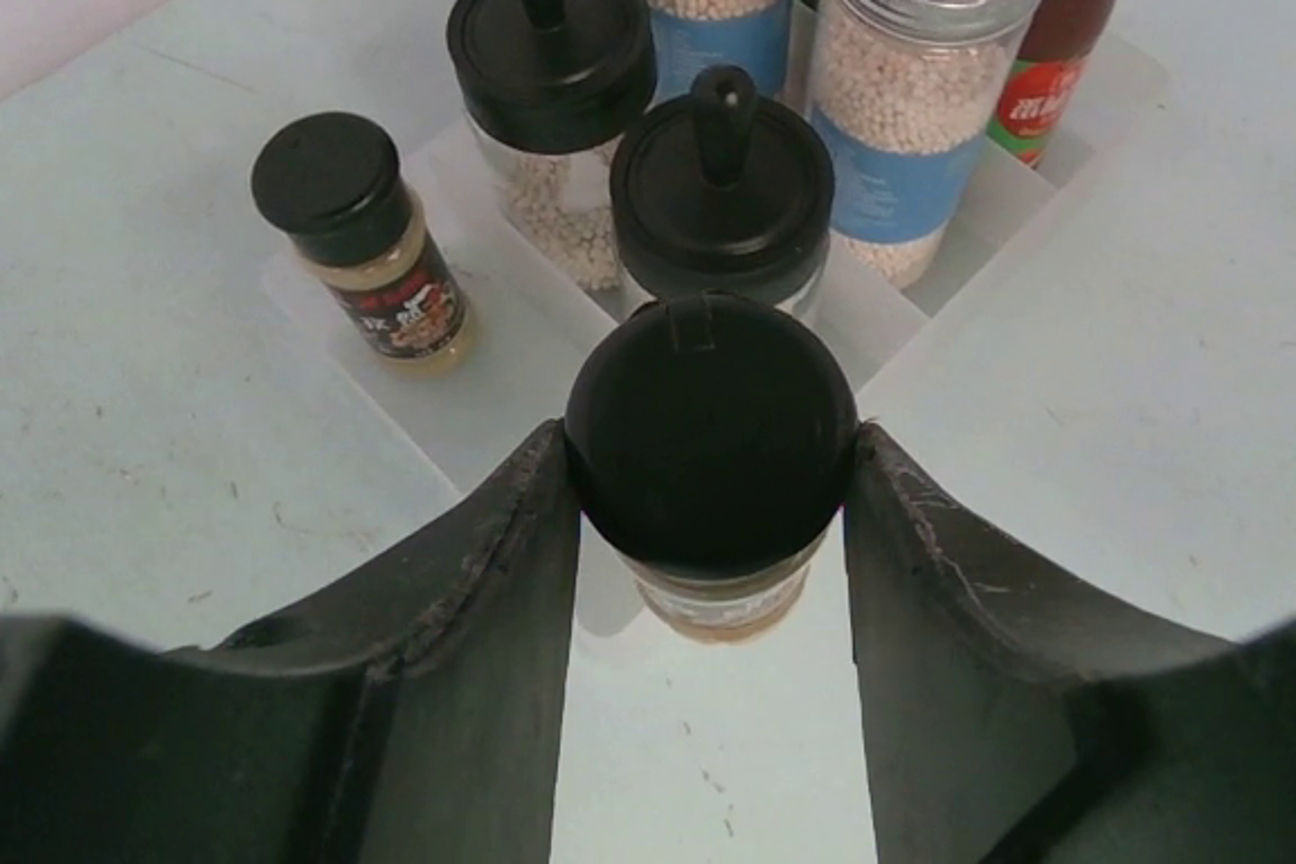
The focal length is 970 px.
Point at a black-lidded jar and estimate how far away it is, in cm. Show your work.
Position in the image: (723, 165)
Edges: (612, 184), (832, 198)
Span in the image = sqrt((832 - 612)^2 + (198 - 184)^2) = 220 px
Real span ≈ 6.0 cm
Distance = focal length * real span / span in the image = 970 * 6.0 / 220 = 26.5 cm
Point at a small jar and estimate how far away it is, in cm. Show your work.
Position in the image: (331, 194)
Edges: (324, 283), (420, 205)
Span in the image = sqrt((420 - 324)^2 + (283 - 205)^2) = 124 px
Real span ≈ 3.7 cm
Distance = focal length * real span / span in the image = 970 * 3.7 / 124 = 28.9 cm
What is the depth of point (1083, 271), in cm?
38.4
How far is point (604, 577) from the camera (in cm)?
32.6
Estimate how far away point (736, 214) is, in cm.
25.7
